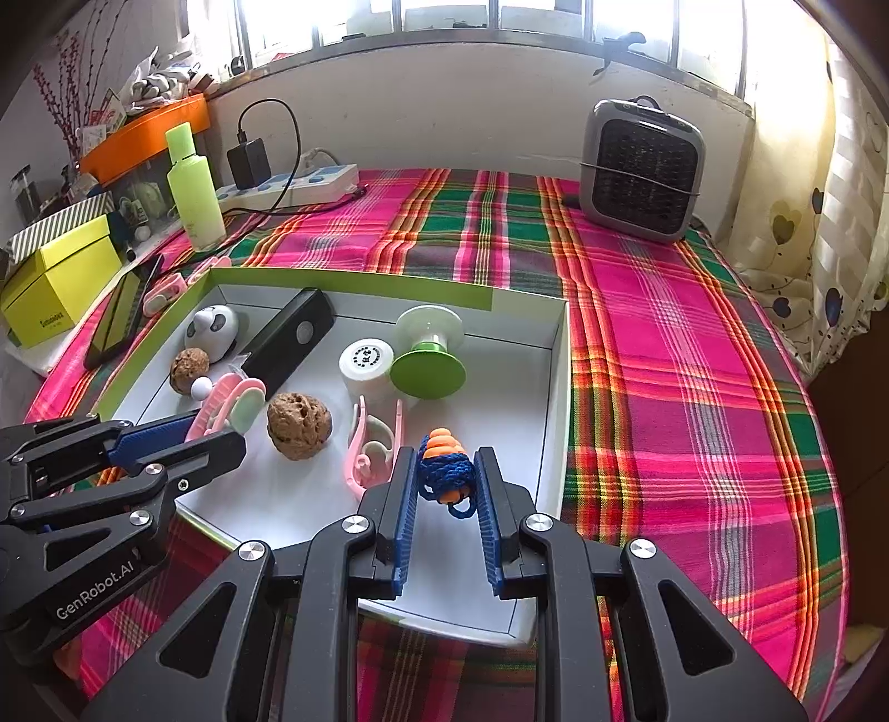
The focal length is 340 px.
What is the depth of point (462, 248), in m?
0.253
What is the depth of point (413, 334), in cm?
15.7
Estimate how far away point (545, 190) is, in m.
0.353
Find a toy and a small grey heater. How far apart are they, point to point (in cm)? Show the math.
Toy: at (424, 372), depth ≈ 14.8 cm
Small grey heater: at (643, 156), depth ≈ 21.8 cm
Gap across the image ≈ 26.6 cm
Depth gap = 21.8 - 14.8 = 7.0 cm
Total distance = sqrt(gap across the image^2 + depth gap^2) = sqrt(26.6^2 + 7.0^2) = 27.5 cm
